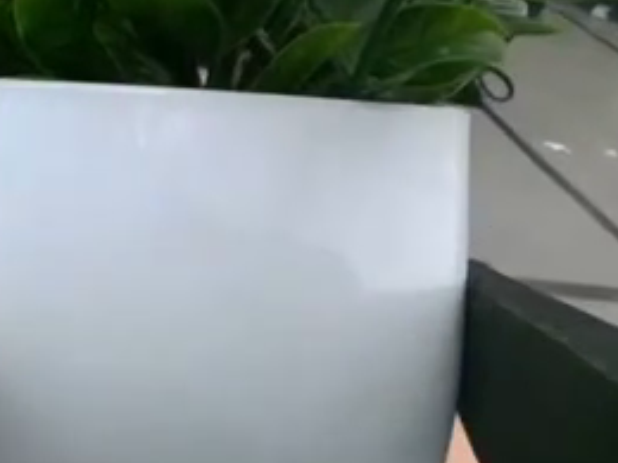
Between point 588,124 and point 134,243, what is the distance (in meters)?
4.101

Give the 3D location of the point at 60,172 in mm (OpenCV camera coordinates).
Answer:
(-25, -6, 74)

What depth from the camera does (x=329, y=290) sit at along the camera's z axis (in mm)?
83

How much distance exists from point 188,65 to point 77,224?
2.7 centimetres

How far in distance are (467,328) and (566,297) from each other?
257.0cm

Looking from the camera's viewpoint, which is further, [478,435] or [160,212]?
[478,435]

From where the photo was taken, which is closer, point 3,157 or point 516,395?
point 3,157

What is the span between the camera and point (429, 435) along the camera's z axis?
9.5 centimetres

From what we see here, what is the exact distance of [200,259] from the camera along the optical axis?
78mm

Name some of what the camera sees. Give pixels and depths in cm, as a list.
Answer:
- white square plant pot [215, 316]: 7.9 cm

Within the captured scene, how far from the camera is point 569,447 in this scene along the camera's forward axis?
86 mm

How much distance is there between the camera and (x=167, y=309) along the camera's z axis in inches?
3.06

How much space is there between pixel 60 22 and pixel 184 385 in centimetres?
4.3

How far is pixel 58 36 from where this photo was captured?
0.084m

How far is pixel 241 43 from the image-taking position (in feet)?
0.297

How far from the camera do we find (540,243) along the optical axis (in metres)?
2.809

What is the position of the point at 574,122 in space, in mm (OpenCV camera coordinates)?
(1217, -528, 3909)
